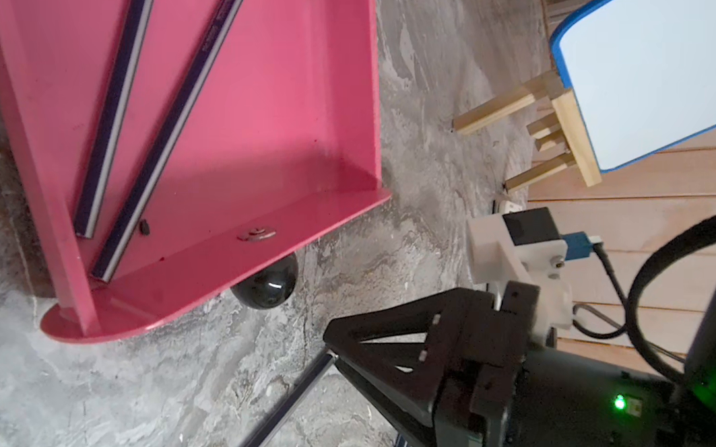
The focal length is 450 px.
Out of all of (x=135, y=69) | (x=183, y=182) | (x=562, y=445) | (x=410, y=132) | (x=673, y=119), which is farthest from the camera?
(x=673, y=119)

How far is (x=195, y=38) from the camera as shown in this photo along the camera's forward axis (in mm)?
171

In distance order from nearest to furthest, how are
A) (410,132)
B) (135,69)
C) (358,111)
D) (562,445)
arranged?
(135,69), (562,445), (358,111), (410,132)

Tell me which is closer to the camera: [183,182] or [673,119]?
[183,182]

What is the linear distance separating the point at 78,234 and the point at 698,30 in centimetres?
42.9

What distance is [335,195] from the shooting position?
9.20 inches

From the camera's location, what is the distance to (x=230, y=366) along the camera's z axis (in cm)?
20.0

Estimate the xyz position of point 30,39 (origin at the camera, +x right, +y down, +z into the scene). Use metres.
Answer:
(-0.094, -0.050, 0.121)

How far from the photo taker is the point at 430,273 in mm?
408

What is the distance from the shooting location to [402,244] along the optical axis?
35.9 cm

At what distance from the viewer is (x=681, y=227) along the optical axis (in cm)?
66.7

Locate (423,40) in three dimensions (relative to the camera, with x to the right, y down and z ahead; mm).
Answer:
(43, -126, 377)

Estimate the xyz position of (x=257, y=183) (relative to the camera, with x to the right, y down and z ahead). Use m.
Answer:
(-0.047, -0.016, 0.203)

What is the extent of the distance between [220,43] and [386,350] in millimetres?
164

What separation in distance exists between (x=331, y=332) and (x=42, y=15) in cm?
18.3

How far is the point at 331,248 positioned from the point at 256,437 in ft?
0.362

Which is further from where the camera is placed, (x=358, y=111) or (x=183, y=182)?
(x=358, y=111)

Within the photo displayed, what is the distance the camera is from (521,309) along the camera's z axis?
220mm

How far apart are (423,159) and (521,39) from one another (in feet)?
1.019

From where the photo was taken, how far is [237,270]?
14.6cm

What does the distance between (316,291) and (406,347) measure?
0.187ft

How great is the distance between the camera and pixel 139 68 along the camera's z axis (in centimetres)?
15.1

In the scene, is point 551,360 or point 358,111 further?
point 358,111
